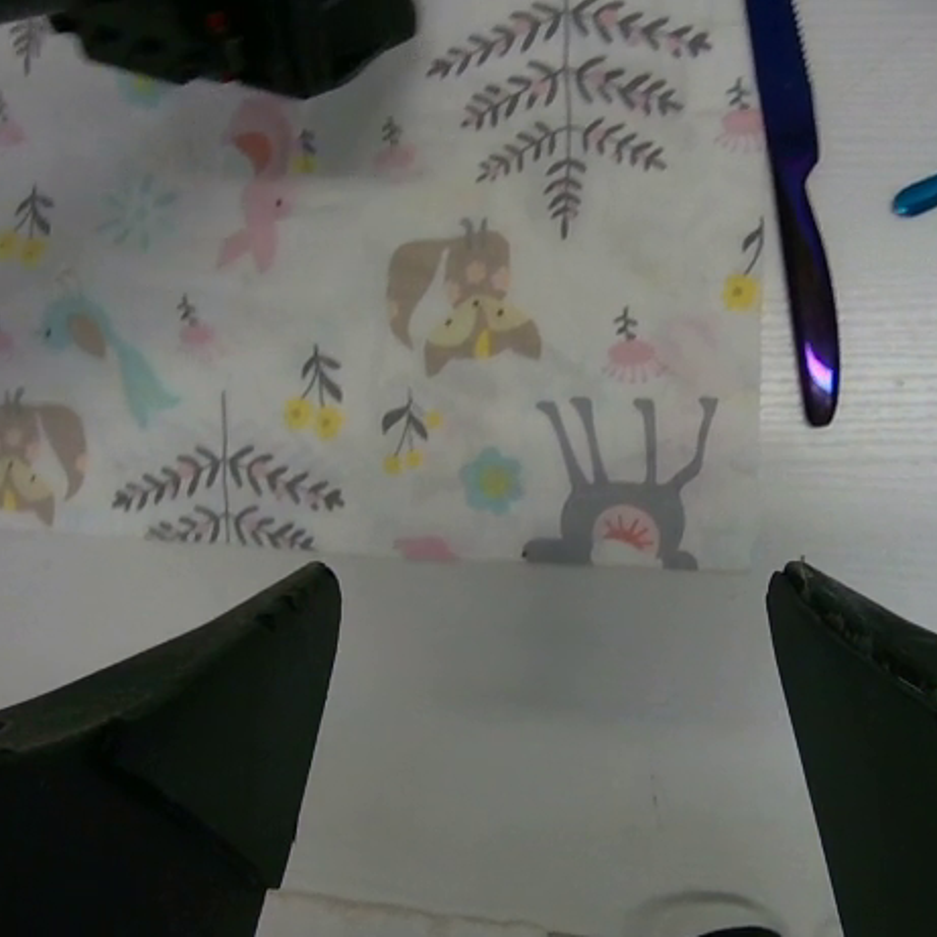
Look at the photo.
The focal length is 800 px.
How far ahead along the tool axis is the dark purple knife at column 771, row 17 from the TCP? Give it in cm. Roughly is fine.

24

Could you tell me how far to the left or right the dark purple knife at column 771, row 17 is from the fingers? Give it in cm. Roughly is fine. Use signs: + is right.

8

